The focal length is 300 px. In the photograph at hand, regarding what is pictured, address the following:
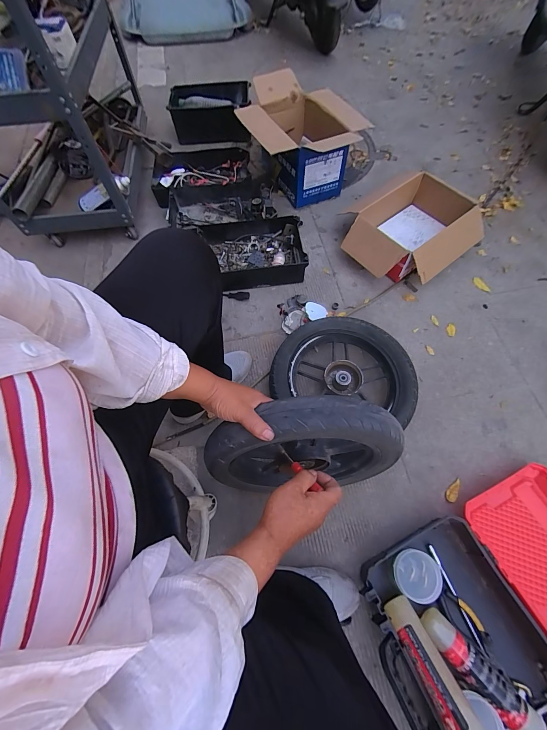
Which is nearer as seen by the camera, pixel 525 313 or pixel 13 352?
pixel 13 352

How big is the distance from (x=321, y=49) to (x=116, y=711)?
2691mm

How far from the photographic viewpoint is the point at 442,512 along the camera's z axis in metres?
0.673

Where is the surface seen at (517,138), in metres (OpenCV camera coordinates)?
(1.131, -1.049, 1.389)

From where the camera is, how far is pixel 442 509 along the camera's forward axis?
26.68 inches

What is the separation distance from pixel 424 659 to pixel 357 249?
3.055 ft

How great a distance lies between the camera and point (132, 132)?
1.108m

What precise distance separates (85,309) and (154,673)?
318 millimetres

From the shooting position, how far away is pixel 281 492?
0.380m

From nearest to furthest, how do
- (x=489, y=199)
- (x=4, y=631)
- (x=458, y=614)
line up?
(x=4, y=631) → (x=458, y=614) → (x=489, y=199)

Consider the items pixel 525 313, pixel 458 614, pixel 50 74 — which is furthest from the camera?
pixel 525 313

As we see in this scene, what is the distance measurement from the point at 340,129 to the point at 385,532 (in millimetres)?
1183

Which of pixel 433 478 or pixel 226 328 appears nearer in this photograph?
pixel 433 478

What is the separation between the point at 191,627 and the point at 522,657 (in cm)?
70.9

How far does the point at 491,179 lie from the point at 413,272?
0.708 meters

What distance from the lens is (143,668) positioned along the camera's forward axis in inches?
8.76

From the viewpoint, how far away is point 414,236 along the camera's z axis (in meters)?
1.047

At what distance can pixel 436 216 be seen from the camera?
1080 mm

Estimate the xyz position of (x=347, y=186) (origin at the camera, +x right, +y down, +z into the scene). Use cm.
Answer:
(29.7, -71.3, 120.3)

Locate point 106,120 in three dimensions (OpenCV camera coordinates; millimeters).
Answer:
(-644, -940, 1155)

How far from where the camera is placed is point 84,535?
19.4cm

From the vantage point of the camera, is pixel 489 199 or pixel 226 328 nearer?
pixel 226 328

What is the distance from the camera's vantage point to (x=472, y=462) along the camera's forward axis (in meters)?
0.723
